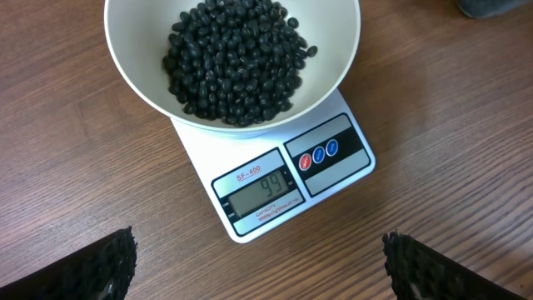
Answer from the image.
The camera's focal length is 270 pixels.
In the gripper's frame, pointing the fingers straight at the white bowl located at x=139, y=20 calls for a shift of 9.6 cm left and 7.1 cm up.
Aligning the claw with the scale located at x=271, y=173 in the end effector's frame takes 0.3 cm right and 5.3 cm down.
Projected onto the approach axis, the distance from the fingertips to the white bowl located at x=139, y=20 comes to 15.4 cm.
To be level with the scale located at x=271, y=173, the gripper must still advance 13.9 cm.
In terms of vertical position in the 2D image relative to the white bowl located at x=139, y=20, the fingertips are further down.
